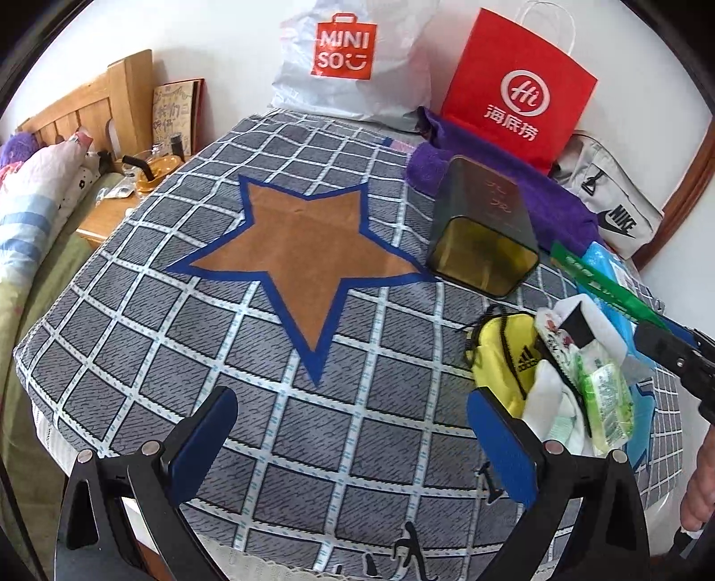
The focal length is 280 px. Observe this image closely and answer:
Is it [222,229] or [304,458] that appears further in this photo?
[222,229]

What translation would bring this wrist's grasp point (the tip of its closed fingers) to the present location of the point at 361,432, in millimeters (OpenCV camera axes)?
(5, 32, 10)

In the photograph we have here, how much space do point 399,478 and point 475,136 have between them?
478mm

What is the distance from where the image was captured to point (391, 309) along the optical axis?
0.187 metres

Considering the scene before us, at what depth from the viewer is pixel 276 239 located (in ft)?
0.647

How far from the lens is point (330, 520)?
111mm

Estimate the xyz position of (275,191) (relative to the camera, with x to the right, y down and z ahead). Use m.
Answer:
(-0.070, -0.107, 0.225)

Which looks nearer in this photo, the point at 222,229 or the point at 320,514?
the point at 320,514

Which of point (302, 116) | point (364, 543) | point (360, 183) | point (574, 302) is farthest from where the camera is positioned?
point (302, 116)

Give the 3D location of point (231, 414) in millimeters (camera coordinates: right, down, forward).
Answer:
(-49, 42, 98)

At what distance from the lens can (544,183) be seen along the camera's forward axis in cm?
36.6

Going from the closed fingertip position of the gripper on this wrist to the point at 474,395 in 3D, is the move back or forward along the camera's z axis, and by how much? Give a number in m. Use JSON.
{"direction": "back", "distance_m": 0.028}

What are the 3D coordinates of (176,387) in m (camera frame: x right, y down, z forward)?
(-0.100, 0.043, 0.128)

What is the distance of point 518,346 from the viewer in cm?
16.5

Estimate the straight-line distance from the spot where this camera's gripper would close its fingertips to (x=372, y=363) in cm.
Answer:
3.4

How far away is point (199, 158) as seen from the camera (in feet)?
0.766

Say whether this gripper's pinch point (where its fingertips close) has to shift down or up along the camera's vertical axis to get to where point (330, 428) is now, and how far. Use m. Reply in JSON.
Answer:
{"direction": "down", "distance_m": 0.028}

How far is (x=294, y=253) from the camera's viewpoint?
0.635 ft

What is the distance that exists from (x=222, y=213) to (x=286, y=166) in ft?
0.315

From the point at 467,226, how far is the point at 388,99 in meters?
0.279

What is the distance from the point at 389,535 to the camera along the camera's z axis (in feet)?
0.361

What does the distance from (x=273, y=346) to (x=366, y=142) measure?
296 mm

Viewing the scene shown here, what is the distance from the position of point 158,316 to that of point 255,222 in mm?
105

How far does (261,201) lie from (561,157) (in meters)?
0.537

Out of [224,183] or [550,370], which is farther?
[224,183]

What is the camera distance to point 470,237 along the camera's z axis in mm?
176

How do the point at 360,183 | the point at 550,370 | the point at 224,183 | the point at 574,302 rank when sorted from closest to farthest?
the point at 550,370, the point at 574,302, the point at 224,183, the point at 360,183
